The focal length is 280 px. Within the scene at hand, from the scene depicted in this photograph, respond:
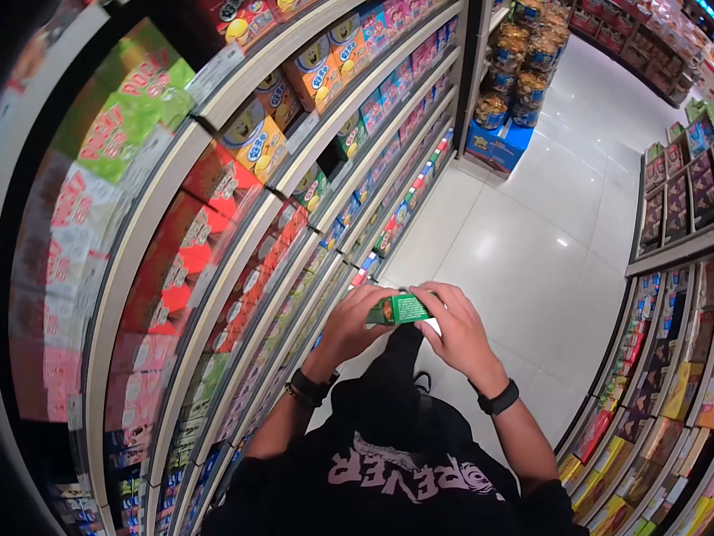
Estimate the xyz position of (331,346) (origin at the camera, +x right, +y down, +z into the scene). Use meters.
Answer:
(-0.039, 0.118, 0.403)

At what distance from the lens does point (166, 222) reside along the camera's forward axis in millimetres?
330

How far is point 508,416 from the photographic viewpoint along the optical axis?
0.302 metres

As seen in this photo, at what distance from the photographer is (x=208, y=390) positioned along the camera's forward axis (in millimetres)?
606

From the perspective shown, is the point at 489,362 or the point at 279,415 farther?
the point at 279,415

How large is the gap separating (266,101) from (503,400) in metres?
0.619

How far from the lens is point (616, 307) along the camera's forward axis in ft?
3.414

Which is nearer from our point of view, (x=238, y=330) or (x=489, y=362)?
(x=489, y=362)

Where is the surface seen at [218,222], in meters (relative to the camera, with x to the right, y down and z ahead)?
(-0.240, -0.077, 0.429)

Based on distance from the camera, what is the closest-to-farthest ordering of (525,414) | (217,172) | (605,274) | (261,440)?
1. (525,414)
2. (261,440)
3. (217,172)
4. (605,274)

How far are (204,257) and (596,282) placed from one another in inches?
67.89

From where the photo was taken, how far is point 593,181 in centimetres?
118.2

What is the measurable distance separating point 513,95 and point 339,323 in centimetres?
132.6

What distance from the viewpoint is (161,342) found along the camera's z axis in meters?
0.415

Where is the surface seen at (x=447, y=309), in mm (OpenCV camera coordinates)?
(125, 58, 366)

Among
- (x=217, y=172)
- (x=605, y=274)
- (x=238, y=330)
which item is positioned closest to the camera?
(x=217, y=172)

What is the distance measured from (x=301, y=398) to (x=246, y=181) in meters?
0.363

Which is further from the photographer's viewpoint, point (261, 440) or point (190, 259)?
point (190, 259)

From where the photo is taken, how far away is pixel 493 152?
1.213 meters

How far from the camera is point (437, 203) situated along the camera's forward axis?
140.0 centimetres

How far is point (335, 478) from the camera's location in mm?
241

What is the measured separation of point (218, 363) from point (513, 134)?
59.57 inches

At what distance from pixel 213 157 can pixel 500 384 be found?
1.745ft
